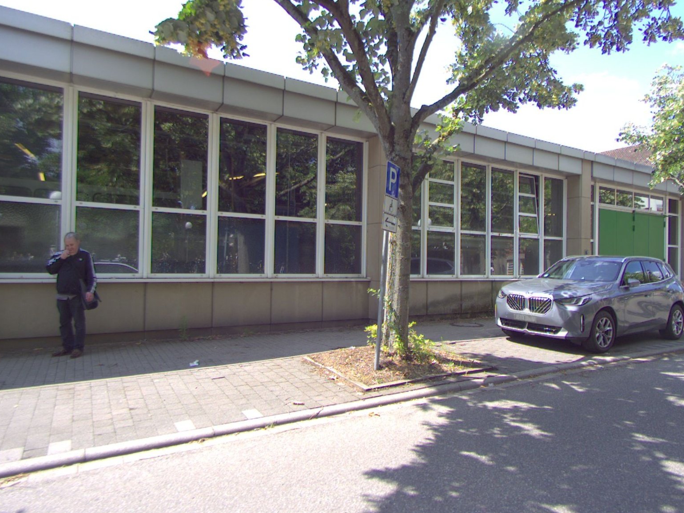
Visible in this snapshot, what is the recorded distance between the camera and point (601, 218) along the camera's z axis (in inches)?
604

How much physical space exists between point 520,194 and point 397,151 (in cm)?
887

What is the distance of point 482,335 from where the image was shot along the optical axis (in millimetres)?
8667

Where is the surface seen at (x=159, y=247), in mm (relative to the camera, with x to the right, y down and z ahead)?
(-3745, -189, 8892)

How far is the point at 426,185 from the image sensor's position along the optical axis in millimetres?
11100

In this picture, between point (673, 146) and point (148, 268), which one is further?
point (673, 146)

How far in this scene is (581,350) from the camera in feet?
24.7

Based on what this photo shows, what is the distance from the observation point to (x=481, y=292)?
39.2 ft

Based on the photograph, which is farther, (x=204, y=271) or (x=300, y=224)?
(x=300, y=224)

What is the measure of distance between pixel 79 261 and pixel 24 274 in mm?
1263

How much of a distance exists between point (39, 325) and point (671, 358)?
33.1 feet

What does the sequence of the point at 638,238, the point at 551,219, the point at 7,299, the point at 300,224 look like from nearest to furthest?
the point at 7,299, the point at 300,224, the point at 551,219, the point at 638,238

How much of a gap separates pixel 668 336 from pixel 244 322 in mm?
8623

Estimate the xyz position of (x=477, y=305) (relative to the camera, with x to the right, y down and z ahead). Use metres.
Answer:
(3.66, 1.27, 11.87)

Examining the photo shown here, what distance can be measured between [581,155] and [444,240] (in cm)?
543

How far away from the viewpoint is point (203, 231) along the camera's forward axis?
8.20 m

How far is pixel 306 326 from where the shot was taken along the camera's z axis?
9220mm

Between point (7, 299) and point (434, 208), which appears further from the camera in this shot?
point (434, 208)

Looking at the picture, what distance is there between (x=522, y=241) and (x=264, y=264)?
8884mm

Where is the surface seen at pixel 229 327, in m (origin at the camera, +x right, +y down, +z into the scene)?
(-2.16, 1.32, 8.39)

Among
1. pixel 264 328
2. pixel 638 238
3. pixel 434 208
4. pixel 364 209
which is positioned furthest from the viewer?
pixel 638 238

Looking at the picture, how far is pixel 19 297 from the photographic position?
21.8 ft

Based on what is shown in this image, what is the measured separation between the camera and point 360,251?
1006 centimetres
